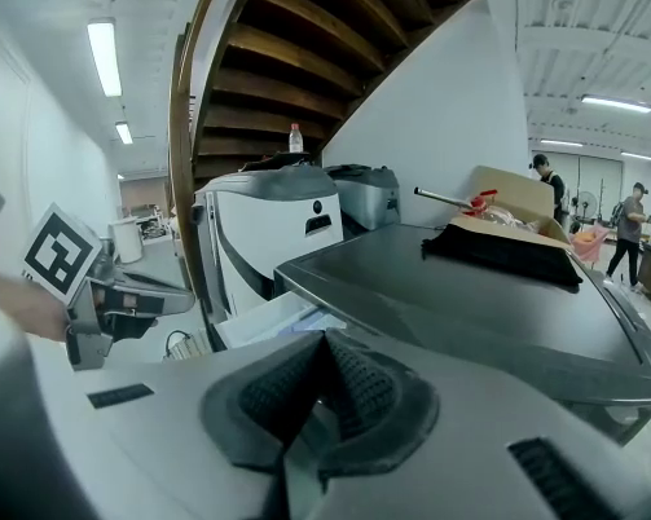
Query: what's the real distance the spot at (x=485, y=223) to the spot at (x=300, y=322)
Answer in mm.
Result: 756 mm
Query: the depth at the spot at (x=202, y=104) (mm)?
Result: 815 mm
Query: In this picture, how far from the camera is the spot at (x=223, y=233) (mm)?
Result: 695 mm
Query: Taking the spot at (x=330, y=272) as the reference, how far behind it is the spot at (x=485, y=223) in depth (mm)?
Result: 258 mm
